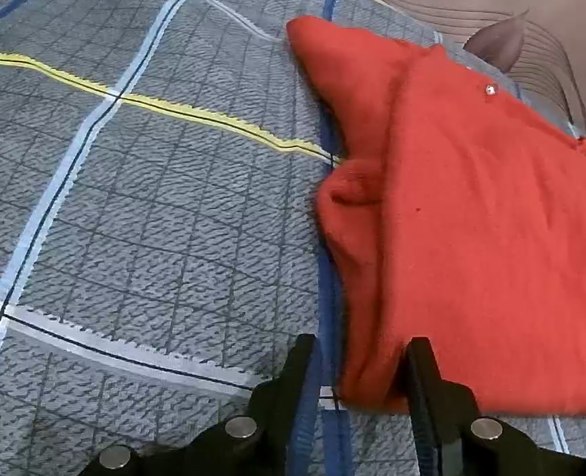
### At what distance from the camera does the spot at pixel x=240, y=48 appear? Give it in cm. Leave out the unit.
22.0

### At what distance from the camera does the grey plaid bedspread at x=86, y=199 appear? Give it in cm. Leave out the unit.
13.0

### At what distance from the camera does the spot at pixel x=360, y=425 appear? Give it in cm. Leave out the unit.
11.8

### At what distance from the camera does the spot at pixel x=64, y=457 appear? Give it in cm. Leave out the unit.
8.4

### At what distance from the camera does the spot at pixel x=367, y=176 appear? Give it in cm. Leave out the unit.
16.3

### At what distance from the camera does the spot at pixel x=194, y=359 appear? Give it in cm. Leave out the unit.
11.4

